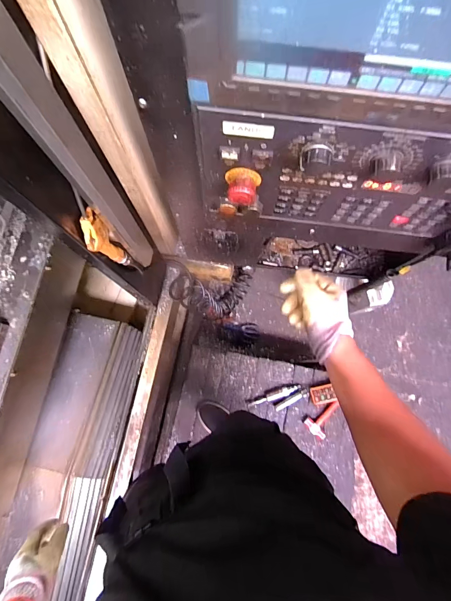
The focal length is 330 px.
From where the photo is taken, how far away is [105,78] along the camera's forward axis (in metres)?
0.372

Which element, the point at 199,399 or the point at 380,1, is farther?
the point at 199,399

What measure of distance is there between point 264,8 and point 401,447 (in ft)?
1.569

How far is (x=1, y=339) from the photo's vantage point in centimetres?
82.8

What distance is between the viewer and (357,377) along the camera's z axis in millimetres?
469

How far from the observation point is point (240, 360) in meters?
1.492

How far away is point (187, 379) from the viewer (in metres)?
1.473

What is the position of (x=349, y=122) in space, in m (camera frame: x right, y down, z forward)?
(0.125, -0.180, 0.338)

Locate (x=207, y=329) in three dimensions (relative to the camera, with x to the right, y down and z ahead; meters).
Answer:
(-0.095, 0.156, 1.776)

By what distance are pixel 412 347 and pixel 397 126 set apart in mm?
1804

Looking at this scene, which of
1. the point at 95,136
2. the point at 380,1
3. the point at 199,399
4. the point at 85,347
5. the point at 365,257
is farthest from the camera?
the point at 199,399

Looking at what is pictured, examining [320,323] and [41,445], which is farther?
[41,445]

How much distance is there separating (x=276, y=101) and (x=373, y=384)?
14.64 inches

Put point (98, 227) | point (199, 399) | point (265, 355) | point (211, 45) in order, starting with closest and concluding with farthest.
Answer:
point (211, 45) → point (98, 227) → point (199, 399) → point (265, 355)

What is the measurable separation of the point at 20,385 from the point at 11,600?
0.629 metres

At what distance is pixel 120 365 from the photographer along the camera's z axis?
1151 millimetres

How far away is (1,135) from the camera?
0.986ft

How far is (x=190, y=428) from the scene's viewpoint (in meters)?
1.443

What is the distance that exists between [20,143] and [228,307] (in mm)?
1492

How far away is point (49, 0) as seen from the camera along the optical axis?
0.892 ft

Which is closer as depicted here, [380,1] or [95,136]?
[380,1]

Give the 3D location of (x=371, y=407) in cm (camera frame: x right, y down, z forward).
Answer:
(19.6, 14.4, 44.9)

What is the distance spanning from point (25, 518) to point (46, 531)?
1.718 feet
